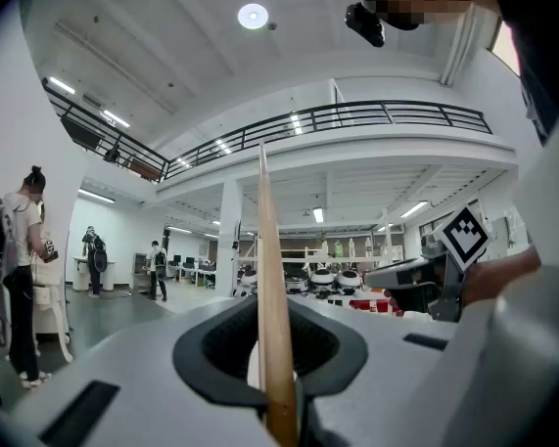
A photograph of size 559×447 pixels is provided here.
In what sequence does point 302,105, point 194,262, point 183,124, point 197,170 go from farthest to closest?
point 194,262 → point 302,105 → point 183,124 → point 197,170

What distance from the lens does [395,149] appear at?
1.623 m

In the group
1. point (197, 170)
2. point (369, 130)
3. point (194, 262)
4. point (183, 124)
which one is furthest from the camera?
point (194, 262)

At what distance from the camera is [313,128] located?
2219 millimetres

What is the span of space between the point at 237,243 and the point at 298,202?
2.287m

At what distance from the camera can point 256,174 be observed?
2116 mm

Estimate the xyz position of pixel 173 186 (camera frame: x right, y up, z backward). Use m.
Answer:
(-2.312, 0.839, -2.744)

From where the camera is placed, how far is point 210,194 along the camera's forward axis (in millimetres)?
3278

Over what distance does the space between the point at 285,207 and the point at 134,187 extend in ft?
12.665

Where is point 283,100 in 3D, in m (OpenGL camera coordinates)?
(0.211, 4.249, -4.253)

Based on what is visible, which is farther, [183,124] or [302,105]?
[302,105]

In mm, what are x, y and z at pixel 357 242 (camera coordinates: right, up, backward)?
(3209, -748, -5712)

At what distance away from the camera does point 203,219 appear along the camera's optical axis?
4.582 meters

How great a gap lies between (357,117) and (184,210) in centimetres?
471.9

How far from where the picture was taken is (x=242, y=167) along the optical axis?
221.2 centimetres

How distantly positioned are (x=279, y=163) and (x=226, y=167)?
92.5cm

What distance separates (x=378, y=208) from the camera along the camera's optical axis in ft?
13.667

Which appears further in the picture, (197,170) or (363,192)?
(363,192)

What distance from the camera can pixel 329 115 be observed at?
2287 mm

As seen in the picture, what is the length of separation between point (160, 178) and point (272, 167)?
127.04 inches

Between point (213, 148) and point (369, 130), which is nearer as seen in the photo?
point (369, 130)

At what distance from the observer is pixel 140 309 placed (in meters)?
1.874

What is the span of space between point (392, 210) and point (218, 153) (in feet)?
16.915
